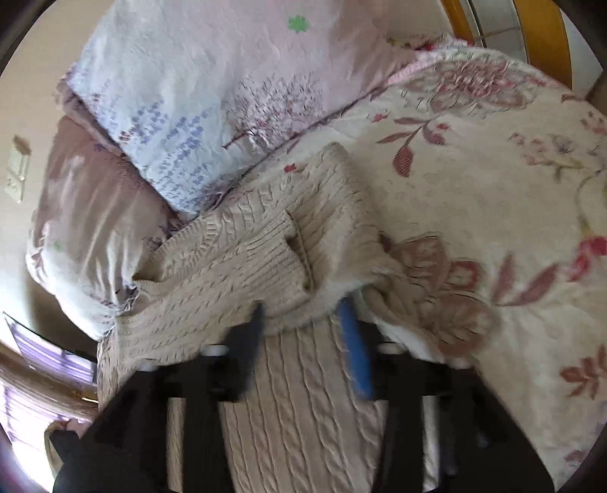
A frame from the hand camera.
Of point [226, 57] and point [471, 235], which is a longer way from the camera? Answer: point [226, 57]
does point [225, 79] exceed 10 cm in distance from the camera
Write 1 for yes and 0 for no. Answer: 1
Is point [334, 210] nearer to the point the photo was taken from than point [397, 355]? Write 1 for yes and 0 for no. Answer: 0
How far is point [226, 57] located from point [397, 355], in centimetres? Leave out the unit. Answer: 29.4
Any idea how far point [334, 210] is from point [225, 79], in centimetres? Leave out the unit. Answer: 19.7
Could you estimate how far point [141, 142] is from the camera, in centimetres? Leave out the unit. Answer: 24.0
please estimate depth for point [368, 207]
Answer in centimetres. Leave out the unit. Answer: 15.3
